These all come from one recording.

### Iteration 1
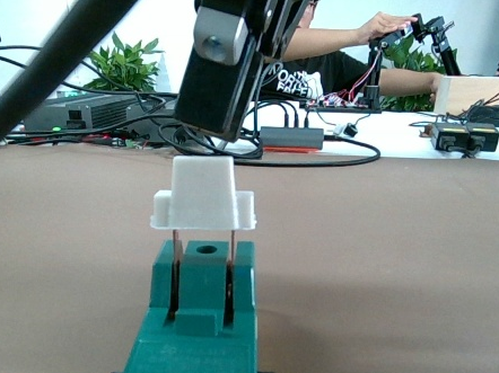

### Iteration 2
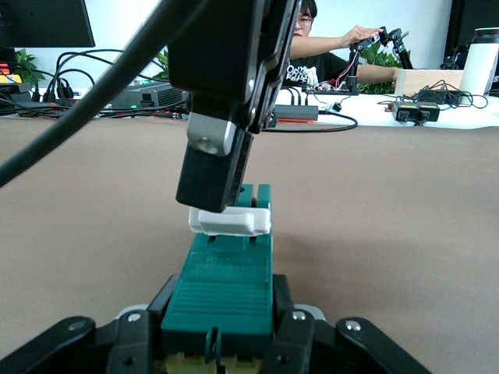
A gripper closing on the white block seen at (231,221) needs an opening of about 0.5in.
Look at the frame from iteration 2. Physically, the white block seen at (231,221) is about 1.6in in length.
